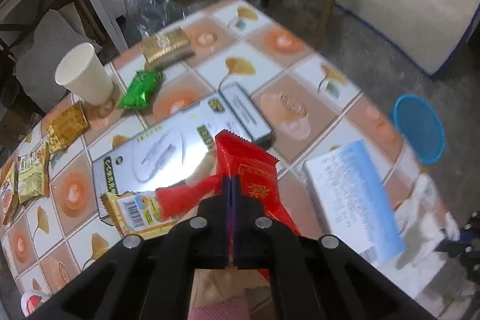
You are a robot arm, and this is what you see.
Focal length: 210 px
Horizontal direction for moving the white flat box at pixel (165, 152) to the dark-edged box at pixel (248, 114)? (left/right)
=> right
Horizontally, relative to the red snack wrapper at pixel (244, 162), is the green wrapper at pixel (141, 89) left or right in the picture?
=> left
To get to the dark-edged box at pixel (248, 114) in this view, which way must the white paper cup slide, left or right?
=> right
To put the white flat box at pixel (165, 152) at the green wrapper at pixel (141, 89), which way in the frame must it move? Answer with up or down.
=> up
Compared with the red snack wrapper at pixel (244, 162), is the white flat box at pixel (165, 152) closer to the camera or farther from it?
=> farther
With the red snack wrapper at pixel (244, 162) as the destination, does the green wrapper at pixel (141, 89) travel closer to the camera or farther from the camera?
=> closer
